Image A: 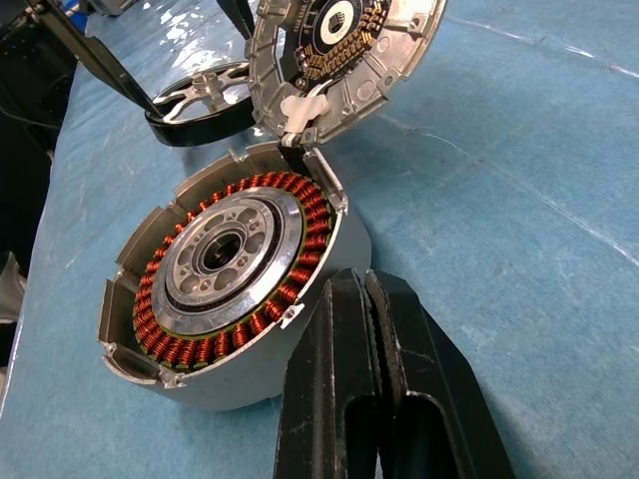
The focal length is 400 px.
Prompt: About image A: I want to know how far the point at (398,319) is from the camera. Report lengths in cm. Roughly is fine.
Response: 7

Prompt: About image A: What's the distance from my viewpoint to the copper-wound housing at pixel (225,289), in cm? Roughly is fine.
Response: 12

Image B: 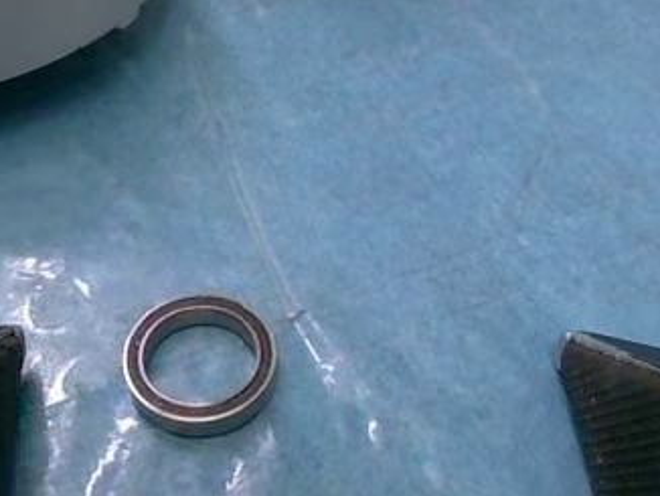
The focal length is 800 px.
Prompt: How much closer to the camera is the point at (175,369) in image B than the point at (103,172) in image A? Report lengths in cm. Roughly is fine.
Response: 21

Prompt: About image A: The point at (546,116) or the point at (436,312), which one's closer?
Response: point at (436,312)

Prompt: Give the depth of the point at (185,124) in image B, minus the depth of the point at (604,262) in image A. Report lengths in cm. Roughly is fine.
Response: 3

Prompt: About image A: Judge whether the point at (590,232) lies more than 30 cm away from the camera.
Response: Nope

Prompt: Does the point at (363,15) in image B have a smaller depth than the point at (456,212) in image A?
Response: Nope

